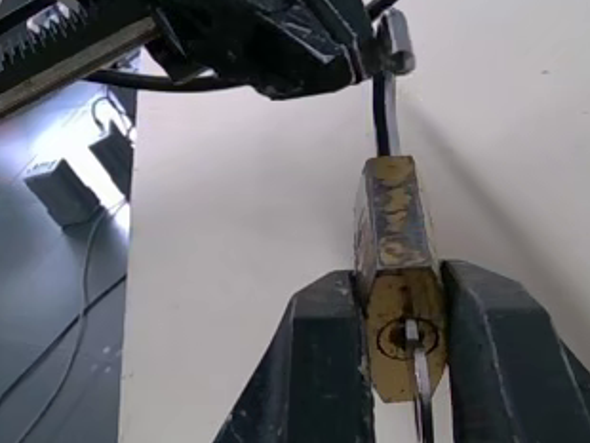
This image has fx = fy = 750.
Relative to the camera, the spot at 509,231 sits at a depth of 25 cm.
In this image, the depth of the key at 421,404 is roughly 10 cm.
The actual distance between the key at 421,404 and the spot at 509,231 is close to 16 cm.
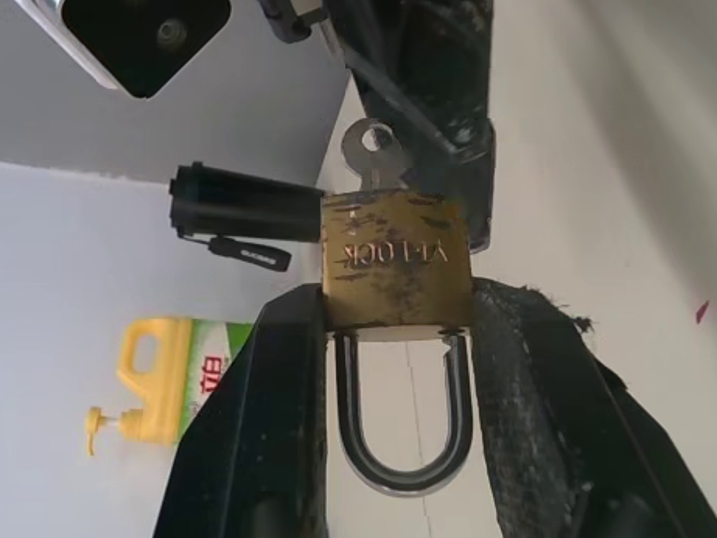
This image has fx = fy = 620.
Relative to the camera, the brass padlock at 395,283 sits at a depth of 9 cm.
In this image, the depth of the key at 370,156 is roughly 11 cm.
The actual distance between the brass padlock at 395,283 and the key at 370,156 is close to 3 cm.
